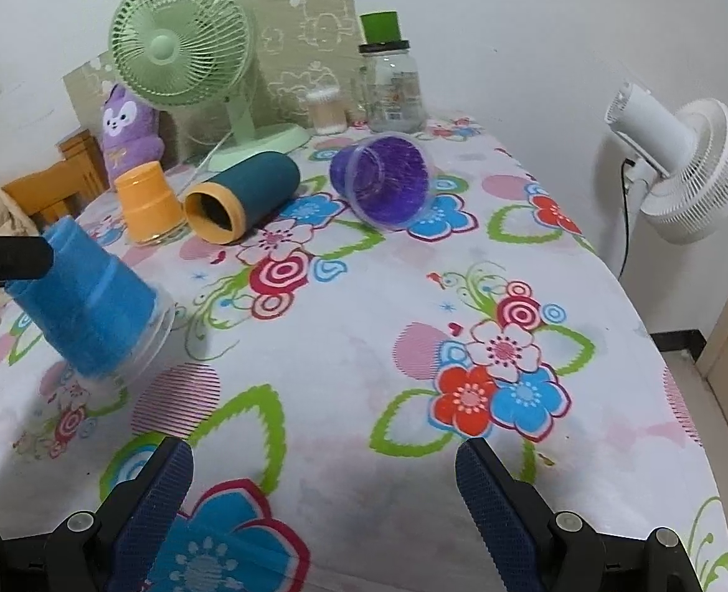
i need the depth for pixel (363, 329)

21.9 centimeters

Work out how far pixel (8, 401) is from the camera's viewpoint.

20.8 centimeters

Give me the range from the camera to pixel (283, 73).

59.0 centimeters

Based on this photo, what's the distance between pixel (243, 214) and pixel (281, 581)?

27.5 centimeters

